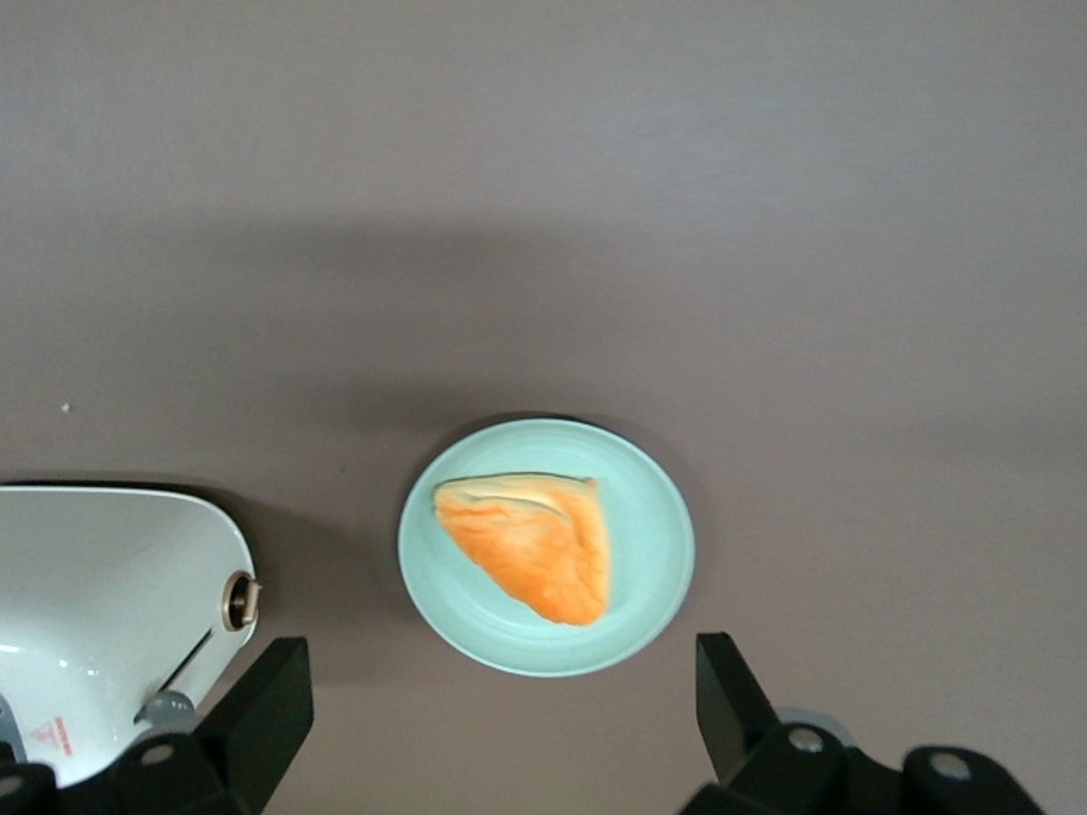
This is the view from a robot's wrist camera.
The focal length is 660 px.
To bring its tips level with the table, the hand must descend 11.3 inches.
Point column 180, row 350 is 0.0 inches above the table.
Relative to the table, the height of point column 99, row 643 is 5.7 inches.
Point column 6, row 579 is 4.8 inches above the table.
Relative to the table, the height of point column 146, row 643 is 5.0 inches.
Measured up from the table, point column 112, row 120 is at 0.0 inches.
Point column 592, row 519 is 1.0 inches above the table.
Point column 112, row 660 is 5.8 inches above the table.
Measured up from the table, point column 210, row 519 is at 1.2 inches.
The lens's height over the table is 16.5 inches.
